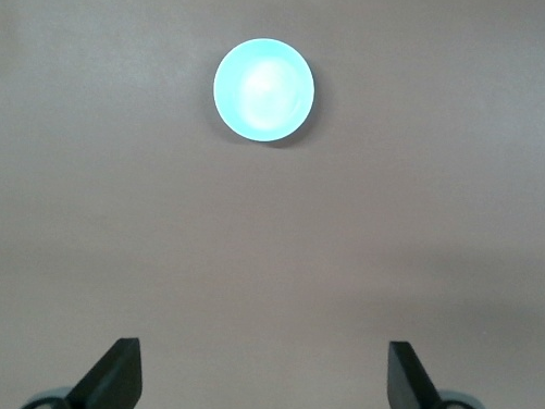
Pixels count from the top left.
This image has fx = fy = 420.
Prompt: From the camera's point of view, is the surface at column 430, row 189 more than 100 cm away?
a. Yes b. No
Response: b.

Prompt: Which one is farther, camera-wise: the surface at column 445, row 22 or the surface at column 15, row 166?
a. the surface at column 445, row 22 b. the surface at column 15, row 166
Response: b.

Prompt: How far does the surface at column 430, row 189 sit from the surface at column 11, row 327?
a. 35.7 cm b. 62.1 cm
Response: b.

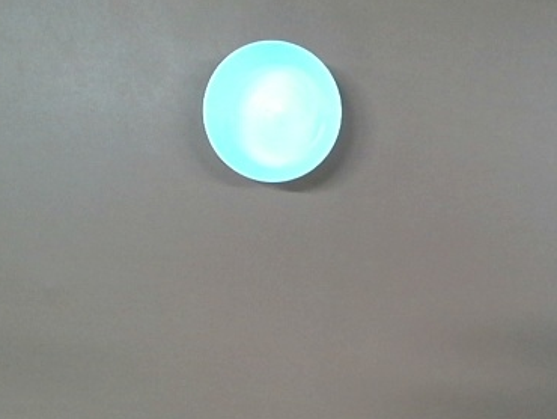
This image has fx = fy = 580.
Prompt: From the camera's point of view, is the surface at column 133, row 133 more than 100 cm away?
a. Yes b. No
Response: b.

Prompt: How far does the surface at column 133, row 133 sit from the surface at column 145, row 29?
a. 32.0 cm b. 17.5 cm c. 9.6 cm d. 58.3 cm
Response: c.

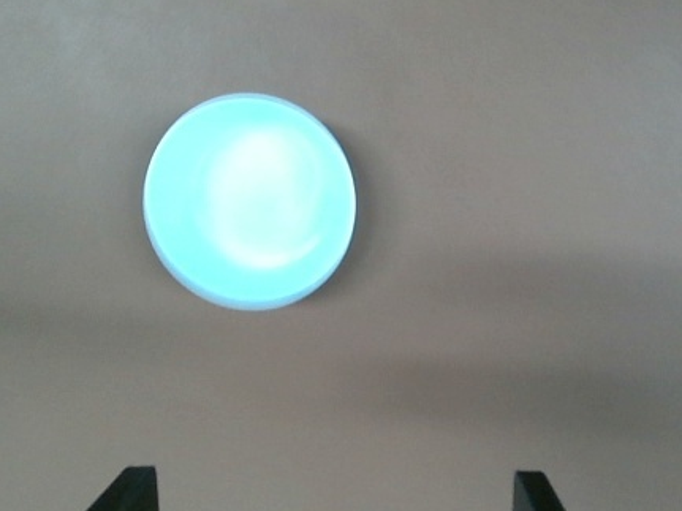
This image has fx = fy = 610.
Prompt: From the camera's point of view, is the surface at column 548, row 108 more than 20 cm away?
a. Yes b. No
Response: a.

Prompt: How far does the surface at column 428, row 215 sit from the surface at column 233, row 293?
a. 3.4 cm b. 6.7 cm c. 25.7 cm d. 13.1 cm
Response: d.

